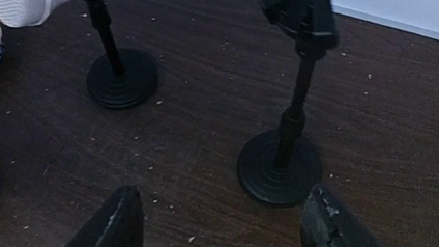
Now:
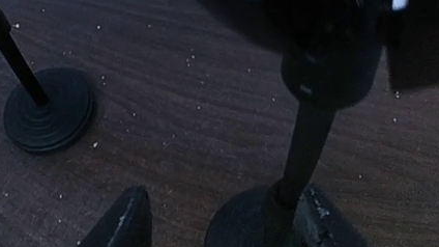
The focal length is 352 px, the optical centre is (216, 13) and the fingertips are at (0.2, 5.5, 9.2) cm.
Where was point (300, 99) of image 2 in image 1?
[300, 57]
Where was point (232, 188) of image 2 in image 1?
[254, 131]
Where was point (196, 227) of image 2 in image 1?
[231, 155]
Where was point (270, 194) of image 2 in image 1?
[283, 115]
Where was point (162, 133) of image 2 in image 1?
[206, 94]
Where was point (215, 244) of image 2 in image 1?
[244, 165]
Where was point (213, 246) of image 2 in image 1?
[243, 167]
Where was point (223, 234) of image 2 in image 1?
[249, 158]
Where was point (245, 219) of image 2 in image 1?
[264, 148]
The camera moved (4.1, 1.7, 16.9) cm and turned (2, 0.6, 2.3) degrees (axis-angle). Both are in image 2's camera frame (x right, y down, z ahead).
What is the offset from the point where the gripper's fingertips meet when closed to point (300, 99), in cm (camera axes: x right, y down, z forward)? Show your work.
Match in image 1: (300, 57)
Lens distortion: too large to triangulate
Estimated depth: about 8.2 cm
Right of the camera: about 2.1 cm
Down from the camera: about 2.1 cm
From the fingertips = (right, down, depth) - fingertips = (2.1, 2.1, 8.2) - (0.2, 5.5, 9.2) = (1.9, -3.4, -1.0) cm
Between the fingers? no
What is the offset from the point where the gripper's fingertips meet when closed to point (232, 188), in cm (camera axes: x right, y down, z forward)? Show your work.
Match in image 1: (254, 131)
Lens distortion: too large to triangulate
Estimated depth: about 29.5 cm
Right of the camera: about 1.5 cm
Down from the camera: about 15.9 cm
From the fingertips = (right, down, depth) - fingertips = (1.5, 15.9, 29.5) - (0.2, 5.5, 9.2) = (1.3, 10.4, 20.3) cm
Between the fingers? no
